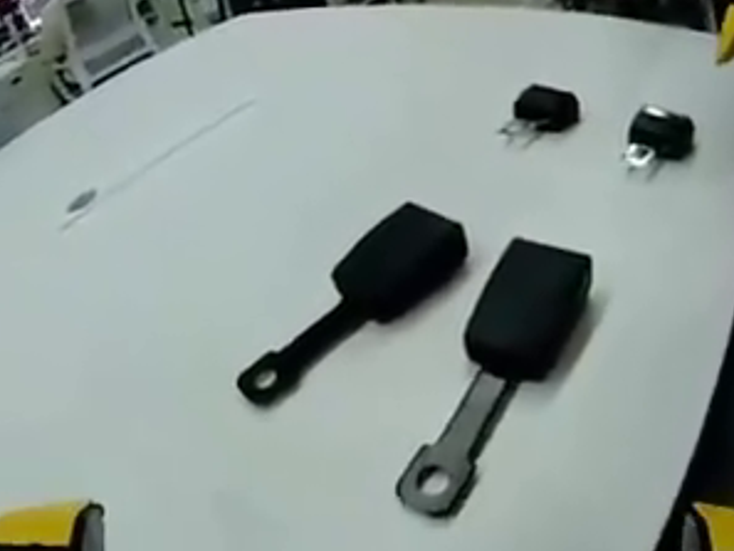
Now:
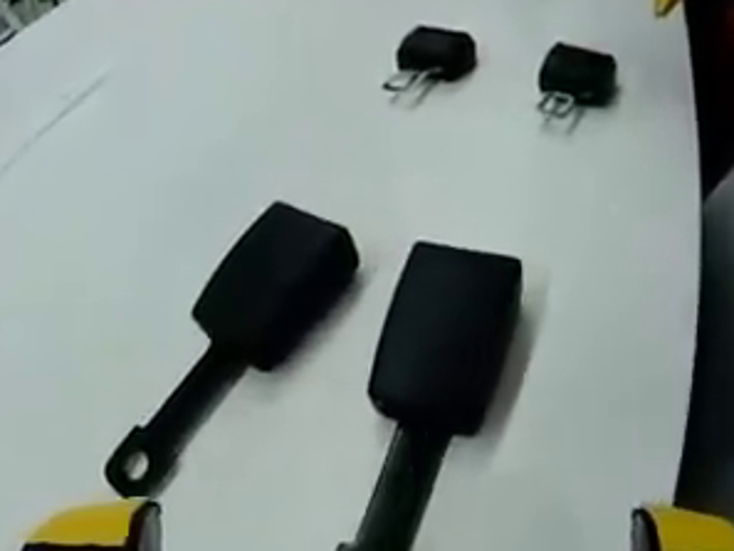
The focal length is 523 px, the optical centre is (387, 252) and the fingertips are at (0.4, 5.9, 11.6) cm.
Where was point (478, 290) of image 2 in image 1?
[556, 275]
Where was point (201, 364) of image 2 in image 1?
[332, 313]
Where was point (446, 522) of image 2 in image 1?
[508, 443]
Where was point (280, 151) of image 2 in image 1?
[410, 171]
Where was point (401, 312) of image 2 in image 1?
[496, 284]
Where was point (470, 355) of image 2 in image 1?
[545, 321]
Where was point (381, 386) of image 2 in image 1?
[474, 333]
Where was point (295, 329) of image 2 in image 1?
[411, 297]
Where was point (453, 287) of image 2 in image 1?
[538, 272]
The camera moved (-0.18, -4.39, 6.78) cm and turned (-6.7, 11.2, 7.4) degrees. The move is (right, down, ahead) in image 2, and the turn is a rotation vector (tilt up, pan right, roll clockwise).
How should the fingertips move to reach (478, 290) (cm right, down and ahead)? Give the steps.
In image 1: (556, 275)
Lens distortion: small
Corrected for the turn = (556, 275) rotated by (6.7, -11.2, -7.4) degrees = (447, 199)
Disparity in y = 199 - 290 = -91 px
Pixels from centre = 199 - 252 = -53 px
Depth = (focal length * move down - pixels from centre * move ahead) / disparity = (523 * (-4.39) - (-53) * 6.78) / (-91) = (-2295.97 - (-359.34)) / (-91) = -1936.63 / (-91) = 21.3 cm
Right of the camera = (x - centre x) * depth / focal length = (478 - 387) * 21.3 / 523 = 3.7 cm
Down from the camera = (y - centre y) * depth / focal length = (290 - 252) * 21.3 / 523 = 1.5 cm
Offset = (right, down, depth) - fingertips = (3.7, 1.5, 21.3) - (0.4, 5.9, 11.6) = (3.3, -4.4, 9.7) cm
Between the fingers? no
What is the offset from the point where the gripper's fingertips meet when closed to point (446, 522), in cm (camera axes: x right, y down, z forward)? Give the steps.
In image 1: (508, 443)
Lens distortion: too large to triangulate
Depth ~ 17.6 cm
Right of the camera ~ 2.2 cm
Down from the camera ~ 10.1 cm
Offset = (right, down, depth) - fingertips = (2.2, 10.1, 17.6) - (0.4, 5.9, 11.6) = (1.8, 4.2, 6.0) cm
Between the fingers? no
